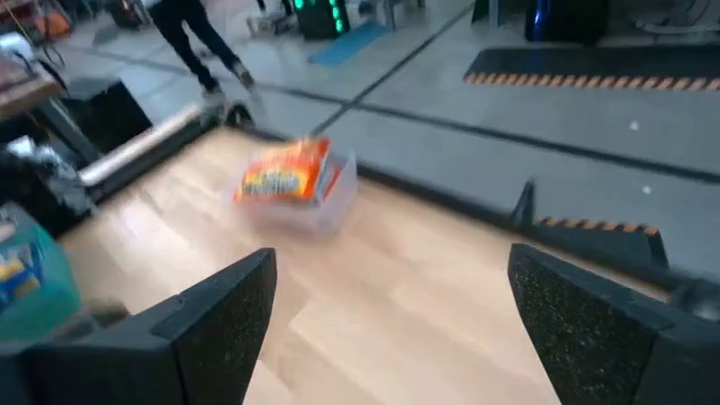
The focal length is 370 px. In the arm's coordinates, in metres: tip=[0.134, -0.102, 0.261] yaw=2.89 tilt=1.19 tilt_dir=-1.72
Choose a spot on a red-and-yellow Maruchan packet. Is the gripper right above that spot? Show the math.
Red-and-yellow Maruchan packet: pixel (281, 176)
Going straight down, the gripper lands: below the image
Offset right in the image ≈ -0.171 m
Offset up in the image ≈ 0.326 m
Image right, in the arm's axes = (cos(yaw), sin(yaw)) = (cos(2.89), sin(2.89)) = (-0.969, 0.249)
Image up, in the arm's axes = (-sin(yaw), cos(yaw)) = (-0.249, -0.969)
Move = offset right × image right + offset up × image up = -0.171 × (-0.969, 0.249) + 0.326 × (-0.249, -0.969) = (0.085, -0.358) m
Goal = tip + move = (0.134, -0.102) + (0.085, -0.358) = (0.219, -0.460) m
Length of the move = √(0.085² + (-0.358)²) = 0.368 m
Lined up (within 0.02 m)? 0.368 ≥ 0.02, so no
